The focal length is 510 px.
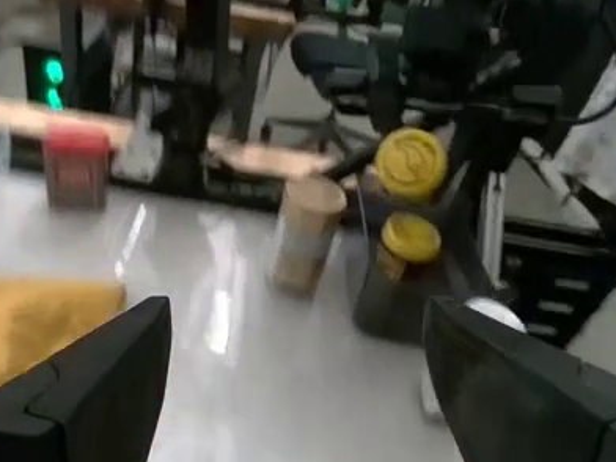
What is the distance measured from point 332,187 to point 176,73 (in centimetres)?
22.0

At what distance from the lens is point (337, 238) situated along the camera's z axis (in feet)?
2.067

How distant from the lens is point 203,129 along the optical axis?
586 millimetres

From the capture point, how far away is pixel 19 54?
3.003 metres

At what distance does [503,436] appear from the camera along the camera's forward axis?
8.1cm

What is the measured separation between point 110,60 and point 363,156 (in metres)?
1.811

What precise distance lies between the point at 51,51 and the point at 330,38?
1.336 meters

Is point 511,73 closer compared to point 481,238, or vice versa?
point 511,73

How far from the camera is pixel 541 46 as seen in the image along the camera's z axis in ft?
1.449

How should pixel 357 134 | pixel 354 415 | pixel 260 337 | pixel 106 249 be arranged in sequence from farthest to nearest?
1. pixel 357 134
2. pixel 106 249
3. pixel 260 337
4. pixel 354 415

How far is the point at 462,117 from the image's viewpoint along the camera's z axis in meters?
0.409

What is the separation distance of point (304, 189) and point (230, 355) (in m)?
0.169

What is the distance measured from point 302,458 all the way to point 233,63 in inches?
16.41

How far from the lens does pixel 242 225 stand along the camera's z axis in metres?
0.607

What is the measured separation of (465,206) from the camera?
1.996 feet

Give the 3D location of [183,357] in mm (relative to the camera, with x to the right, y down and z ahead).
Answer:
(-108, 109, 431)

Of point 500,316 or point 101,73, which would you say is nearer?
point 500,316

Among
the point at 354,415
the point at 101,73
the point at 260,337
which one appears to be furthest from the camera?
the point at 101,73

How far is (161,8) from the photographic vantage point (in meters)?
1.446

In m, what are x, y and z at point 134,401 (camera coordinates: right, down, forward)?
(-0.028, 0.027, 0.079)

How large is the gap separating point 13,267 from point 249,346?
0.241 m

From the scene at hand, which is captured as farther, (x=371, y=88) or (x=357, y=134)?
(x=357, y=134)

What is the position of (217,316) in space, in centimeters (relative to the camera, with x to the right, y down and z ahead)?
(-8.7, 8.1, 47.9)
